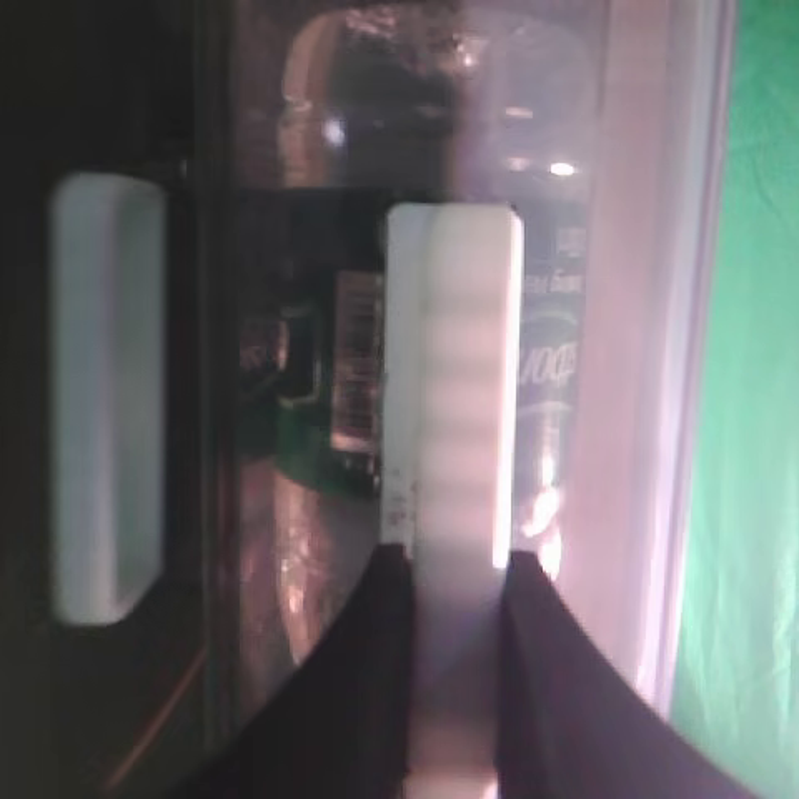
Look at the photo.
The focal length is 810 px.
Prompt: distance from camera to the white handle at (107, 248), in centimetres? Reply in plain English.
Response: The depth is 18.1 cm.

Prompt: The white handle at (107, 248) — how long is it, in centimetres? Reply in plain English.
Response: Maybe 9.8 cm.

